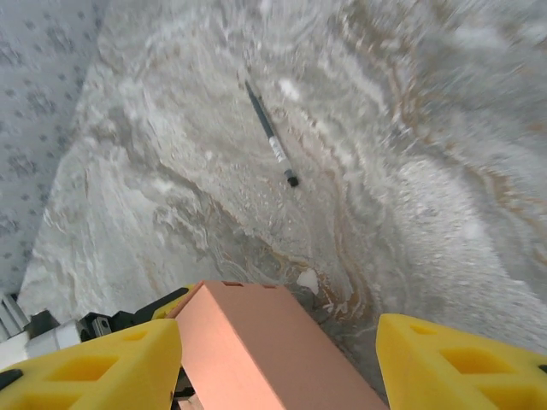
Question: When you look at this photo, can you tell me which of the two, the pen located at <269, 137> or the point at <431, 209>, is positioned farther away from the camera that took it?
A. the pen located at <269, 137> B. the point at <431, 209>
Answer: A. the pen located at <269, 137>

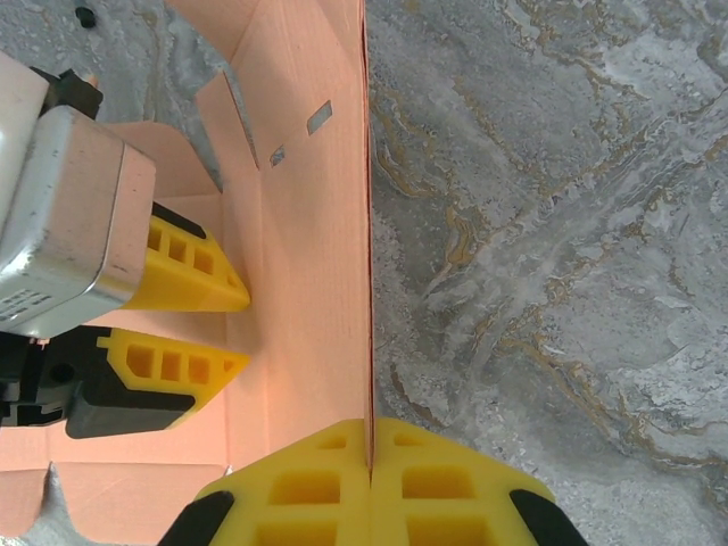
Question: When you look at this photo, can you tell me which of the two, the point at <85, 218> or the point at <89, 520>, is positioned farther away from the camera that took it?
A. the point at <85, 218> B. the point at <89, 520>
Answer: B. the point at <89, 520>

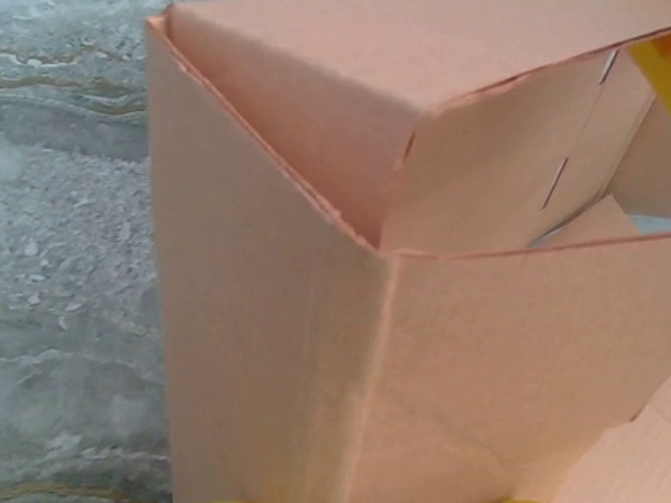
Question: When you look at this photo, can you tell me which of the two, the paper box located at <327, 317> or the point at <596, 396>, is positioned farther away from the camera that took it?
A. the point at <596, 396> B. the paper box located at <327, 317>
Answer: A. the point at <596, 396>

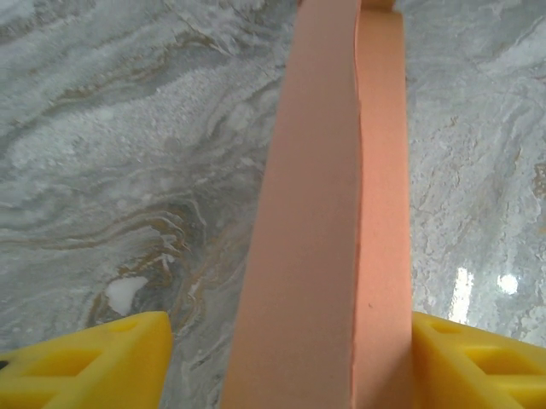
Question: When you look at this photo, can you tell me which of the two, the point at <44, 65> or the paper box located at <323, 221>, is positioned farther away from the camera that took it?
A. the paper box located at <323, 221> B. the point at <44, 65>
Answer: B. the point at <44, 65>

